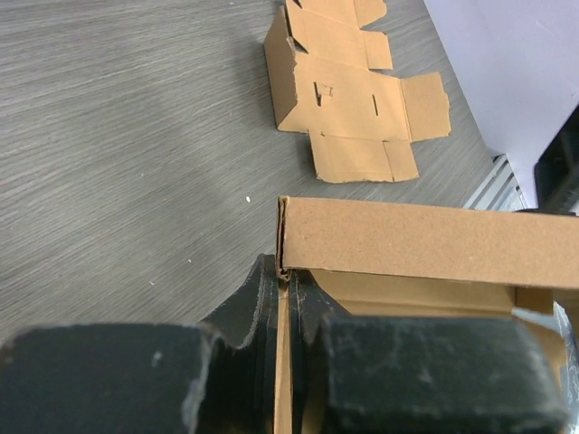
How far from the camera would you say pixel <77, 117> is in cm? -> 25.9cm
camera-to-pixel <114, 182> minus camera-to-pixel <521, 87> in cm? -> -35.1cm
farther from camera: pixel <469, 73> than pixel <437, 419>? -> yes
